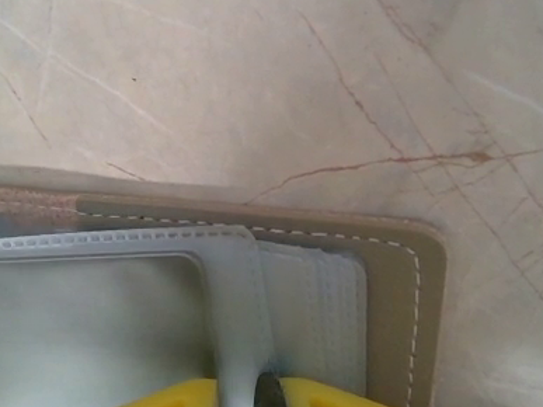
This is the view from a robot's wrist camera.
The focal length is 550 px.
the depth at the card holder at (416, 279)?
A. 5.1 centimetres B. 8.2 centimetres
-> B
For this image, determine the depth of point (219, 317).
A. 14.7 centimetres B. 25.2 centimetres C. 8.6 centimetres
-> C
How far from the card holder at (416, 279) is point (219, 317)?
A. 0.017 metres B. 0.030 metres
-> B
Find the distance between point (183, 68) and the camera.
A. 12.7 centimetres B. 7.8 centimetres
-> B
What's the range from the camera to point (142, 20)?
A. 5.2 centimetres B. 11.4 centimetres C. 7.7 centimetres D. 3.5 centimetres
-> C
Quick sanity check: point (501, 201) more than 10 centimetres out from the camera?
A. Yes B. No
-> B
